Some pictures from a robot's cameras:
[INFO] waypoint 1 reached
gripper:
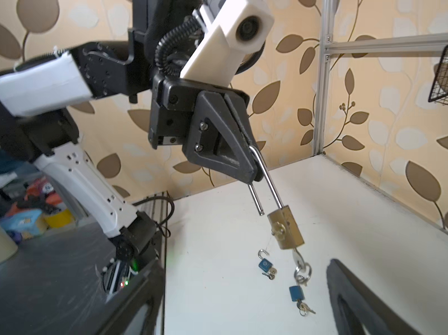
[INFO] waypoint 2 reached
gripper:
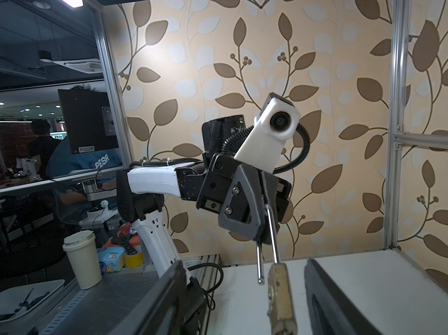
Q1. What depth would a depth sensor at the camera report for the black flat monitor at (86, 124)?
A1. Roughly 0.812 metres.

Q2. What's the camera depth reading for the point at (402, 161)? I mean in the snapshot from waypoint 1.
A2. Roughly 0.518 metres.

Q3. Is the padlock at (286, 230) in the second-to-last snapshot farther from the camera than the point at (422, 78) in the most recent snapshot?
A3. No.

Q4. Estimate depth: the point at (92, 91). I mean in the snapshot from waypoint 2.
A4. Roughly 0.804 metres.

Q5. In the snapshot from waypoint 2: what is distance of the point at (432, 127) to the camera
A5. Roughly 0.516 metres.

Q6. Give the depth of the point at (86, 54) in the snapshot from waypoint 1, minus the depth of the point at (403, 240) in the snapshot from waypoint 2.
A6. -0.438 metres.

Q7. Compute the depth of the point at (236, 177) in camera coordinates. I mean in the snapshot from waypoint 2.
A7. Roughly 0.195 metres.

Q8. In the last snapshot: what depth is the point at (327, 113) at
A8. Roughly 0.674 metres.

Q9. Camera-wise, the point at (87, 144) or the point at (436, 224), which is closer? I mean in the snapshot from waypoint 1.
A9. The point at (436, 224).

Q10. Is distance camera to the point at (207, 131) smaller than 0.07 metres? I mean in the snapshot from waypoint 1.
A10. No.

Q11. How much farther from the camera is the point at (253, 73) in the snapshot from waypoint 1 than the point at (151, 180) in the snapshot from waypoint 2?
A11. 0.289 metres.

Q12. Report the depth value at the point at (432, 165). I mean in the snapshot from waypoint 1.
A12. Roughly 0.444 metres.

